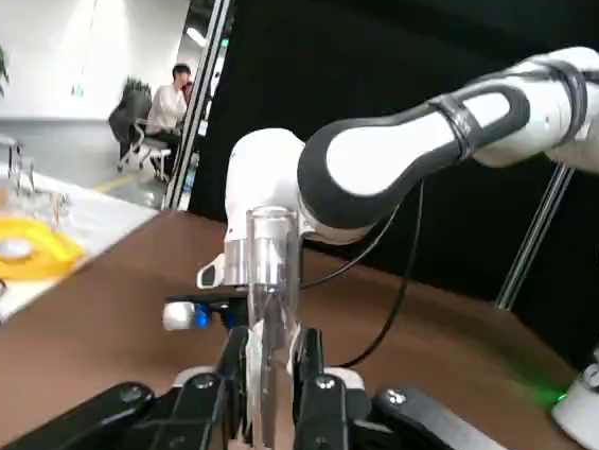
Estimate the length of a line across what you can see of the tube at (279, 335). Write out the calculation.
Physical size ~ 1.7 cm
Edge pixels: (249, 335), (297, 335)
Size in pixels = 297 - 249 = 48 px
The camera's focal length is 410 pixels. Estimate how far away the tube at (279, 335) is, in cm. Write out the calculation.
Distance from the camera = focal length * physical size / size in pixels = 410 * 1.7 / 48 = 14.5 cm
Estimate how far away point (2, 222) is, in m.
0.830
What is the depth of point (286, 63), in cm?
122.9
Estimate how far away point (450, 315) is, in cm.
109.5
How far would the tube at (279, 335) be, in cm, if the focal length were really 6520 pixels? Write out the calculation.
Distance from the camera = focal length * physical size / size in pixels = 6520 * 1.7 / 48 = 230.9 cm
